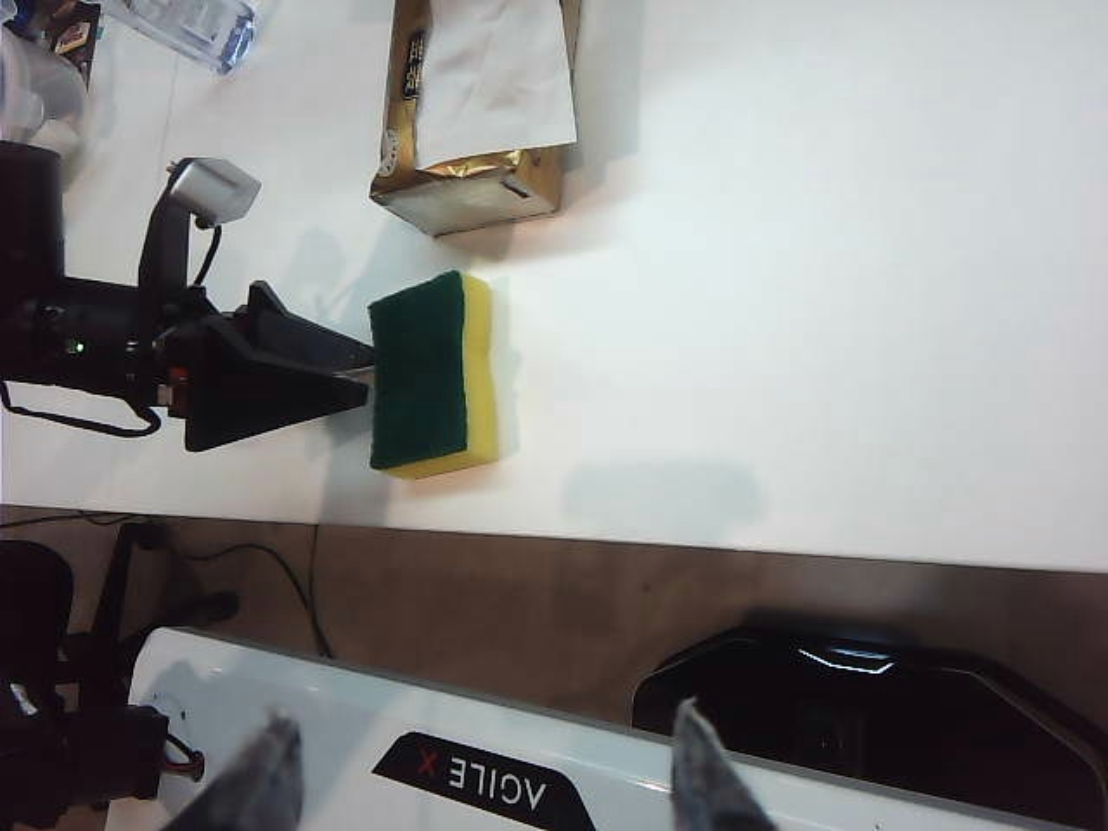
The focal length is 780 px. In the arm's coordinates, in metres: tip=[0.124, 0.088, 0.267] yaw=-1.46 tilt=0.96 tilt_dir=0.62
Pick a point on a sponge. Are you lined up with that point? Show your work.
Sponge: pixel (433, 397)
Going straight down, the gripper lands at: (1079, 635)
Offset right in the picture ≈ -0.230 m
Offset up in the picture ≈ 0.123 m
Picture right, in the arm's axes = (cos(yaw), sin(yaw)) = (cos(-1.46), sin(-1.46)) = (0.111, -0.994)
Picture up, in the arm's axes = (-sin(yaw), cos(yaw)) = (0.994, 0.111)
Move = offset right × picture right + offset up × picture up = -0.230 × (0.111, -0.994) + 0.123 × (0.994, 0.111) = (0.097, 0.242) m
New position = tip + move = (0.124, 0.088) + (0.097, 0.242) = (0.221, 0.330) m
Distance to move = √(0.097² + 0.242²) = 0.261 m
Lined up (within 0.02 m)? 0.261 ≥ 0.02, so no
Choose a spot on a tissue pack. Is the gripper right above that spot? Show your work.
Tissue pack: pixel (506, 186)
Going straight down, the gripper lands at: (1079, 635)
Offset right in the picture ≈ -0.174 m
Offset up in the picture ≈ 0.226 m
Picture right, in the arm's axes = (cos(yaw), sin(yaw)) = (cos(-1.46), sin(-1.46)) = (0.111, -0.994)
Picture up, in the arm's axes = (-sin(yaw), cos(yaw)) = (0.994, 0.111)
Move = offset right × picture right + offset up × picture up = -0.174 × (0.111, -0.994) + 0.226 × (0.994, 0.111) = (0.205, 0.198) m
New position = tip + move = (0.124, 0.088) + (0.205, 0.198) = (0.329, 0.286) m
Distance to move = √(0.205² + 0.198²) = 0.285 m
Lined up (within 0.02 m)? 0.285 ≥ 0.02, so no
